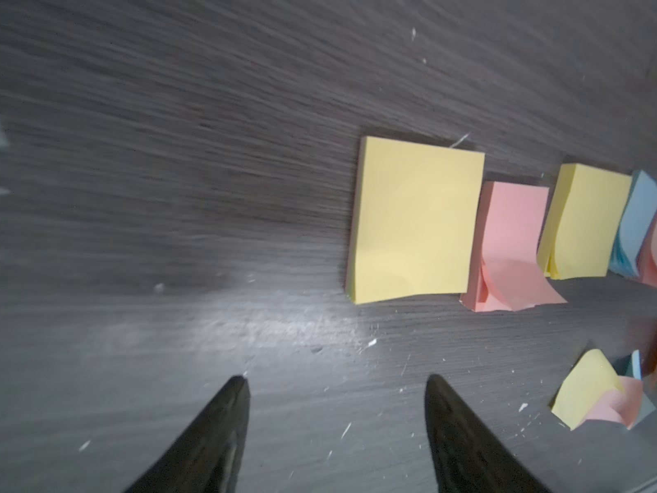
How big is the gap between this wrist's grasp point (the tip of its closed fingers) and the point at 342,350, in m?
0.06

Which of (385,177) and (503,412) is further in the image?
(503,412)

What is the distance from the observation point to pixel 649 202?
23.3cm

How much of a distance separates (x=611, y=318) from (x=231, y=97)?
377mm

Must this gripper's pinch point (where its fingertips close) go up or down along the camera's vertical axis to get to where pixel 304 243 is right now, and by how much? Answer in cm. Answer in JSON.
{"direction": "up", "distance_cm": 4.9}

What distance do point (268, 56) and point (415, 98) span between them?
0.238 feet

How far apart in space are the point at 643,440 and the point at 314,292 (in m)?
0.58

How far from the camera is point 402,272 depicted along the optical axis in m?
0.14

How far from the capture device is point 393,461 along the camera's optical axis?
199mm

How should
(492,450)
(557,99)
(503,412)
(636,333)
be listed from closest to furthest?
(492,450) → (557,99) → (503,412) → (636,333)

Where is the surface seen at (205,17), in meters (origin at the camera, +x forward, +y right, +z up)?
(0.096, -0.044, 0.076)

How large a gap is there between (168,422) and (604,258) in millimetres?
313

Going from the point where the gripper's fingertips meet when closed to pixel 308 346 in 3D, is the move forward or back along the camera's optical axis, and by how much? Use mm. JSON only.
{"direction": "forward", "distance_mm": 51}

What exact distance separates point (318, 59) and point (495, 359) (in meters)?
0.23

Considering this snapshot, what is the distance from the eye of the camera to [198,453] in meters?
0.07

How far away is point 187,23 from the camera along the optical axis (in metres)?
0.09

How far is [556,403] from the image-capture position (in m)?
0.27

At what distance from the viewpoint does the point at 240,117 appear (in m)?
0.11

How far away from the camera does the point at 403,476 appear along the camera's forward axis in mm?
208

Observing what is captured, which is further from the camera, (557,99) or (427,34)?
(557,99)

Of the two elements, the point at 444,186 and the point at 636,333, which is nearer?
the point at 444,186

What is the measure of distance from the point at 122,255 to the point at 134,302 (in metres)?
0.02

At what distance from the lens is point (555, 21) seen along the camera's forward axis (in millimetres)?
154

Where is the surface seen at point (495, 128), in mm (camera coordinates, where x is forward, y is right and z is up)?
(158, 97, 64)

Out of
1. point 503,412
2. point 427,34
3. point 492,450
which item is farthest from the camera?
point 503,412

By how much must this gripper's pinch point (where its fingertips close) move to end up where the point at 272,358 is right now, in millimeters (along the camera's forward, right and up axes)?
(45, -29, -5)

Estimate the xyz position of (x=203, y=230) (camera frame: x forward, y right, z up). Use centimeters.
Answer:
(11.4, -5.2, 0.6)
